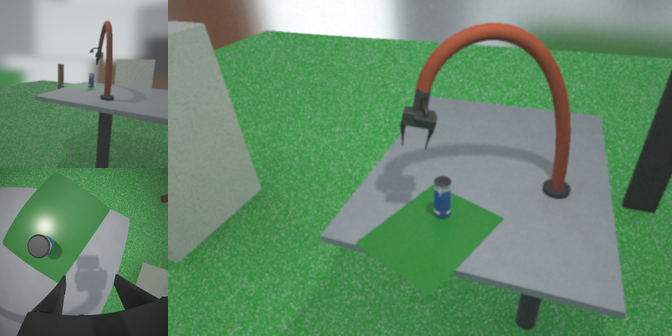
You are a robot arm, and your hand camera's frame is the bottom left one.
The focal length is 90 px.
1. Tell me if pixel (39, 171) is farther away than the can at (40, 245).
A: No
B: Yes
B
2. Tell me if pixel (85, 178) is farther away than pixel (133, 231).
A: Yes
B: No
B
3. Tell me if pixel (111, 174) is farther away than pixel (93, 295).
A: Yes
B: No
A
4. Does the gap between the lens and pixel (70, 240) exceed 60 cm?
A: Yes
B: No
B
5. distance from camera to pixel (13, 328)?
A: 12 cm
B: 48 cm
C: 19 cm
D: 30 cm
D
